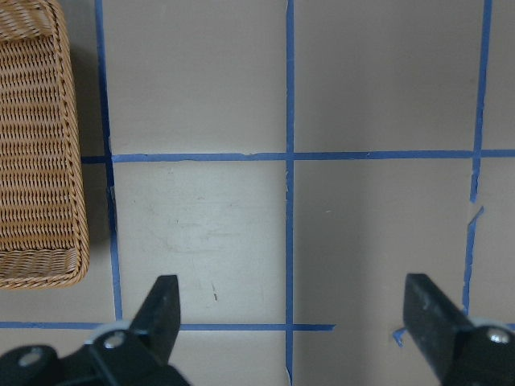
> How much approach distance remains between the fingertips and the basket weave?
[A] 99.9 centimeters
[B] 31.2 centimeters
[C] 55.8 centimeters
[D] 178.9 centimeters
[B] 31.2 centimeters
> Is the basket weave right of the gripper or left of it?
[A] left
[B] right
[A] left
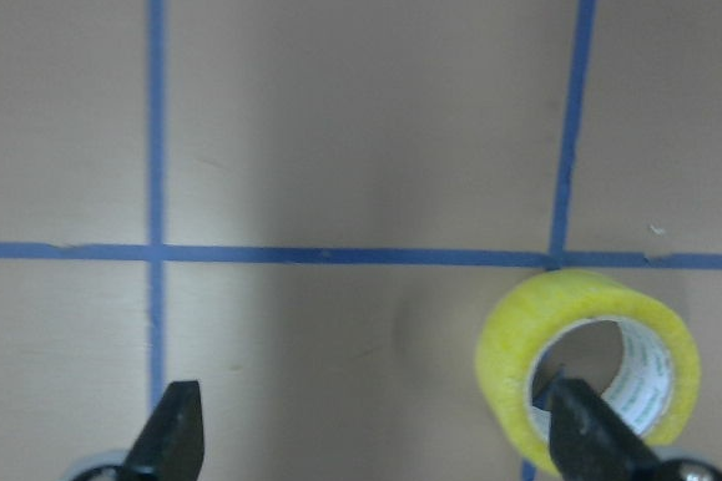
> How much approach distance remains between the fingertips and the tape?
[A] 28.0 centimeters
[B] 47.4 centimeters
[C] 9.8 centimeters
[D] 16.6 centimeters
[D] 16.6 centimeters
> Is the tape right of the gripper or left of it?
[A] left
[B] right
[B] right
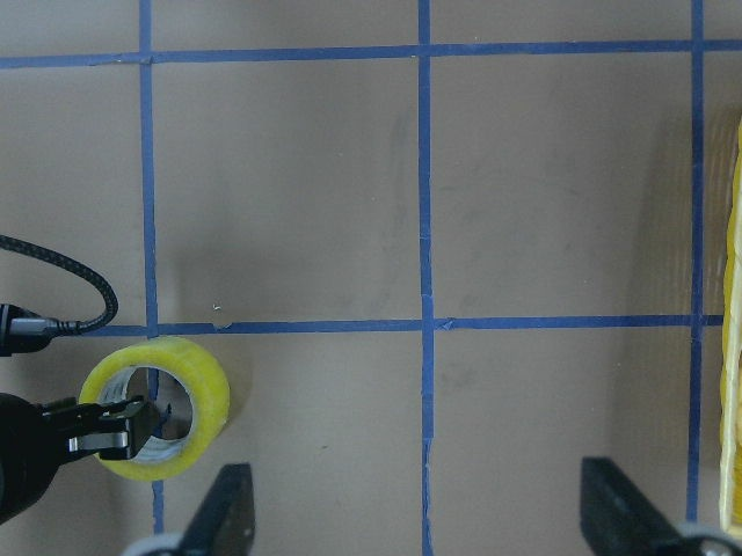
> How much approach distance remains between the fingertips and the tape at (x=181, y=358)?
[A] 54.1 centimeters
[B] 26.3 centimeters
[B] 26.3 centimeters
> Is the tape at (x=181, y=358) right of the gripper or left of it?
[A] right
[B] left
[B] left
